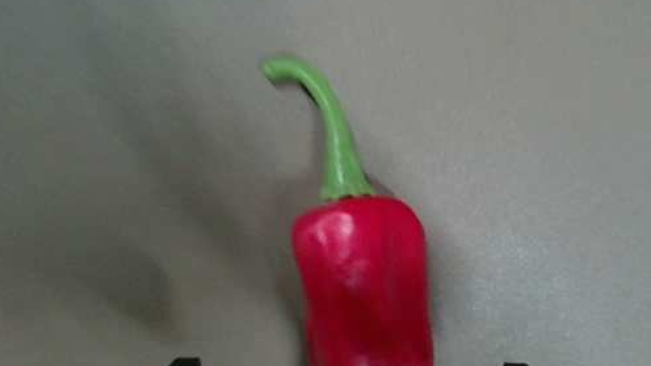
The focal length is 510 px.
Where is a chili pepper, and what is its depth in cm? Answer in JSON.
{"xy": [358, 245], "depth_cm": 14.4}
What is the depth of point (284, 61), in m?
0.161
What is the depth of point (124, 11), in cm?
15.4
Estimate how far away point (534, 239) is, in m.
0.183
